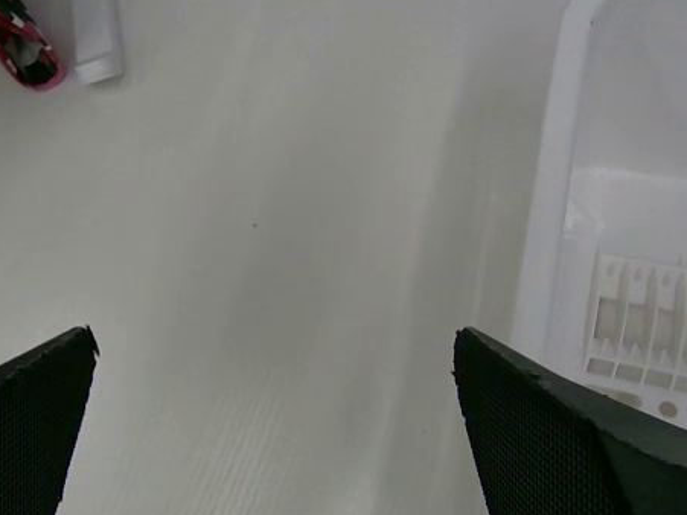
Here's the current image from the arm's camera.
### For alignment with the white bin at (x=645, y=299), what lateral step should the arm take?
8.3 inches to the right.

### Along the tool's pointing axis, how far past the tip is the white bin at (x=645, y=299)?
About 4.7 inches.

